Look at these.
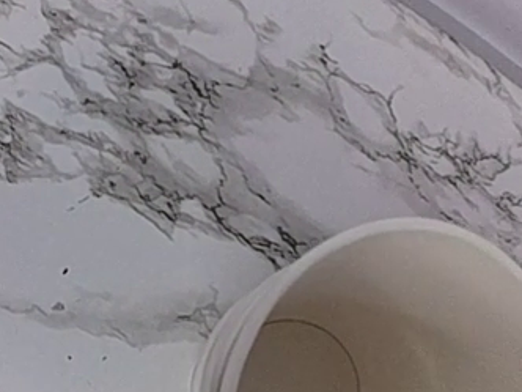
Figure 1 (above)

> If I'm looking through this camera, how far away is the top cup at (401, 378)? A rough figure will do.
7 inches
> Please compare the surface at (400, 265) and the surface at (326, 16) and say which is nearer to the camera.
the surface at (400, 265)
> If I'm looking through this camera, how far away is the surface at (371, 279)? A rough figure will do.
6 inches
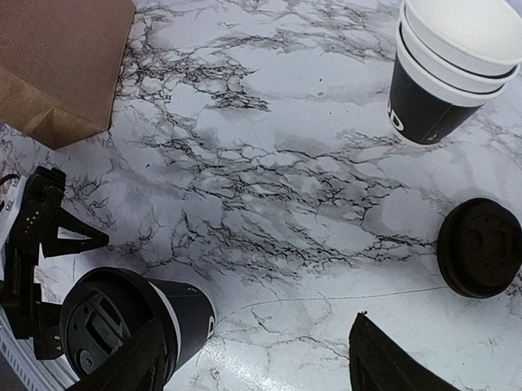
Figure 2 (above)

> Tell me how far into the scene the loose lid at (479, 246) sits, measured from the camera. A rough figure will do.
7 inches
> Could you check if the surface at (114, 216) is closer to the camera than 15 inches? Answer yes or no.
yes
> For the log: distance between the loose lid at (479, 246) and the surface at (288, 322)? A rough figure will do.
7 inches
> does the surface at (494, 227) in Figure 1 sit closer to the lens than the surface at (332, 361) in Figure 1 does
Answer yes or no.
no
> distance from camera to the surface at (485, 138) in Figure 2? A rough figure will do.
9 inches
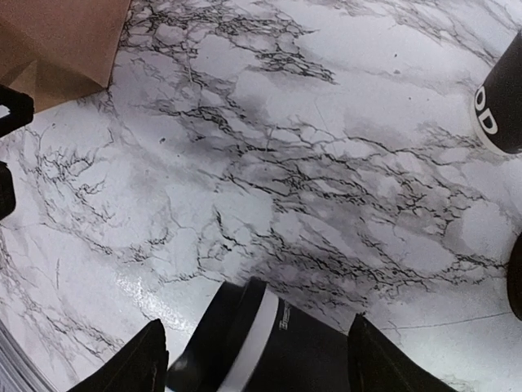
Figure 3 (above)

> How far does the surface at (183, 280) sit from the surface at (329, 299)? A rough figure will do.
4 inches
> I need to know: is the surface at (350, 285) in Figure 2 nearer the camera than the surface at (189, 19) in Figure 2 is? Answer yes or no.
yes
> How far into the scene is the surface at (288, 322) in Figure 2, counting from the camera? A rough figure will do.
9 inches
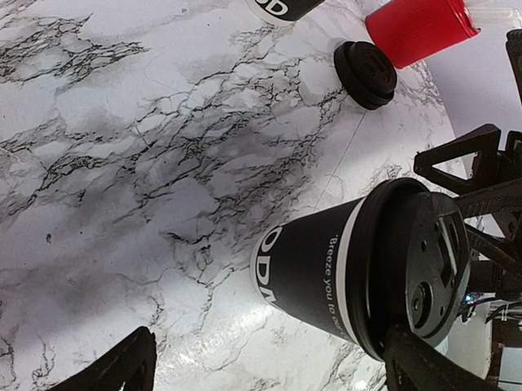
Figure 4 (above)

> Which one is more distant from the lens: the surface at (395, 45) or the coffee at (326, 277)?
the surface at (395, 45)
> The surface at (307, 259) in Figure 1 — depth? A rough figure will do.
4 inches
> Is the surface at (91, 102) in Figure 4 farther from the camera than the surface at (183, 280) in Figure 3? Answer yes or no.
no
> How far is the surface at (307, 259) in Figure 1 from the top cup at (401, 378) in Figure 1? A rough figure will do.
4 inches
